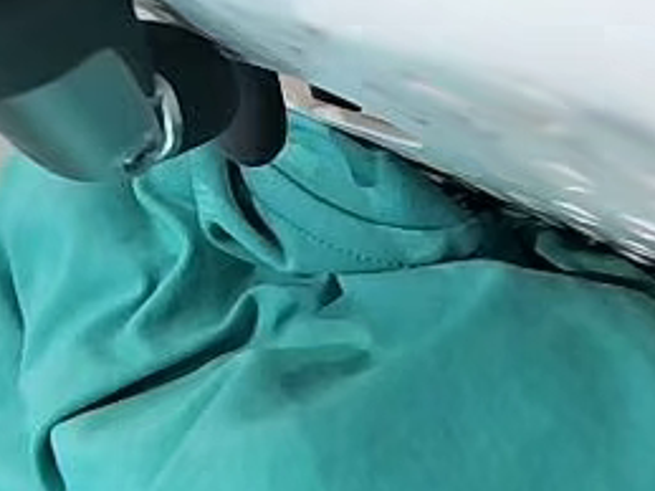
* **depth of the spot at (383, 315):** 123 millimetres
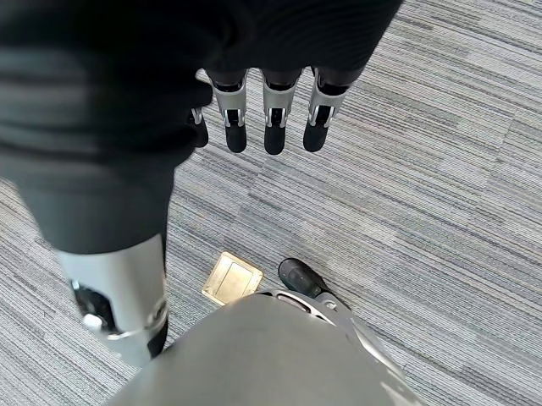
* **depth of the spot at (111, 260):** 61 millimetres
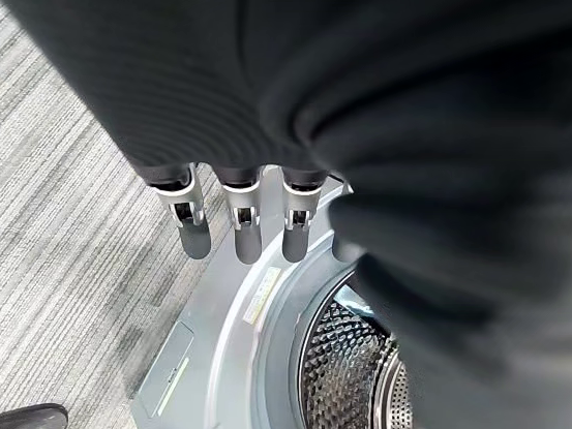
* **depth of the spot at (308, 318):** 400 millimetres
